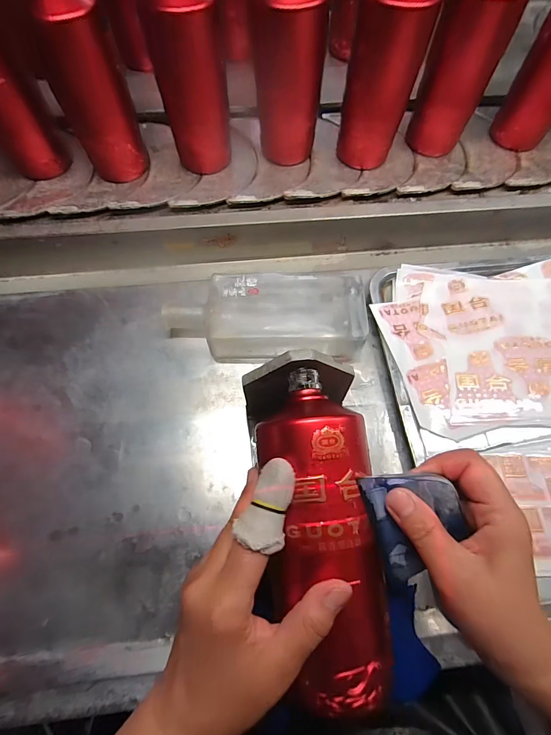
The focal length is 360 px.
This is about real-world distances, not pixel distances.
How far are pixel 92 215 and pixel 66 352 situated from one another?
0.616ft

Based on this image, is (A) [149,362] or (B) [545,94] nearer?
(A) [149,362]

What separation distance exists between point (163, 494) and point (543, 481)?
38.1 centimetres

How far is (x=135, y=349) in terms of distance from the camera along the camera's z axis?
427mm

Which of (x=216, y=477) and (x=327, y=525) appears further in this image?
(x=216, y=477)

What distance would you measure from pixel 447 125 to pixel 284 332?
0.386m

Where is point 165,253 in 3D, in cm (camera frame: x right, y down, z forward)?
(-15.2, -15.7, 49.3)

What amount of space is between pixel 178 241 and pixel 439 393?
1.238 feet

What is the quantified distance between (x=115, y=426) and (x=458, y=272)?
45.7 cm

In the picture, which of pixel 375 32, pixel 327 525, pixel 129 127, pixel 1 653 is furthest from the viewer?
pixel 129 127

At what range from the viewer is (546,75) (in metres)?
0.457

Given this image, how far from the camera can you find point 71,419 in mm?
391

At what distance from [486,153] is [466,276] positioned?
0.730ft

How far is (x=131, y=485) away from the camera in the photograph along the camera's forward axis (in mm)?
361

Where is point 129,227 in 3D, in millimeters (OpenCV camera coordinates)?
(-187, -180, 460)

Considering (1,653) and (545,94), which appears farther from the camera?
(545,94)

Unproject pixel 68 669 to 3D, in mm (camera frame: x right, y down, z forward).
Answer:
(-170, 248, 295)

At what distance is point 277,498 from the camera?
224mm

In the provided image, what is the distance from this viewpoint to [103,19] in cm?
37.5

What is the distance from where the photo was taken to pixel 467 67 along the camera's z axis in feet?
1.425

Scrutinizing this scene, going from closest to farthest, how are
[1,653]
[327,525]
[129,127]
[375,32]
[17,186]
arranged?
[327,525] < [1,653] < [375,32] < [129,127] < [17,186]

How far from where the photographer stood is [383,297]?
1.472ft

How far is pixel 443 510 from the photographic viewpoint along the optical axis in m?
0.237
